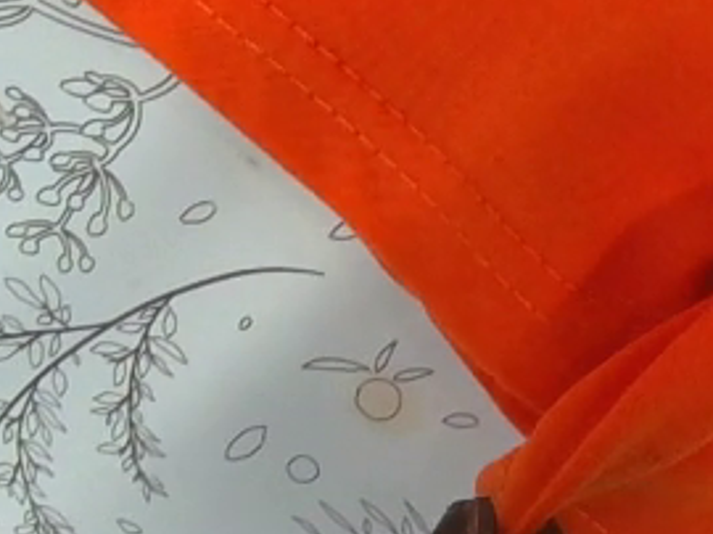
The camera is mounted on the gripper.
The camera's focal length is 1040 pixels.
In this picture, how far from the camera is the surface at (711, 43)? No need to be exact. 13 cm.
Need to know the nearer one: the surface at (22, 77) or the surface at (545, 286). The surface at (545, 286).
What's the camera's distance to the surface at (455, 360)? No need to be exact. 17 cm.
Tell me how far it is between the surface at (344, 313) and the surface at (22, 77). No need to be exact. 6 cm.
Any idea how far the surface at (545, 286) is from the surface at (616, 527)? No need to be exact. 4 cm.
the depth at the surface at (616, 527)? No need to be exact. 15 cm.
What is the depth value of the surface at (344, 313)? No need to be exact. 17 cm.
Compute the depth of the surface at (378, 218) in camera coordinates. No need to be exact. 16 cm.
